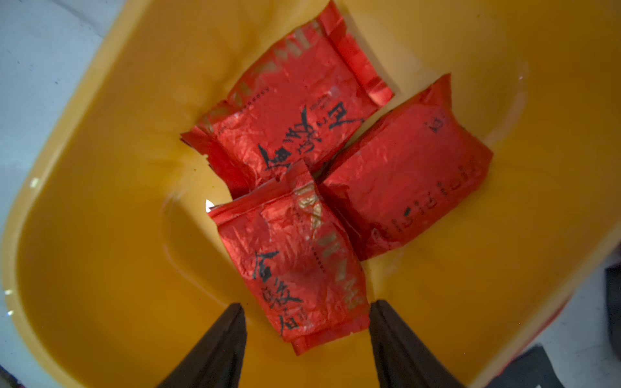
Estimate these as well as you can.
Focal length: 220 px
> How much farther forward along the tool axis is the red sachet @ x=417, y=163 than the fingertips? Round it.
0.04 m.
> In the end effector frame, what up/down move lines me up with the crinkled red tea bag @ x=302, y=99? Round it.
0.08 m up.
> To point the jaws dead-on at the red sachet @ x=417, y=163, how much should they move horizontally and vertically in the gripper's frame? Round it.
0.06 m right, 0.05 m up.
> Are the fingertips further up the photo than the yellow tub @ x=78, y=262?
No.
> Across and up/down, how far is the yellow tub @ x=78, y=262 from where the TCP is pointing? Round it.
0.09 m left, 0.02 m up.
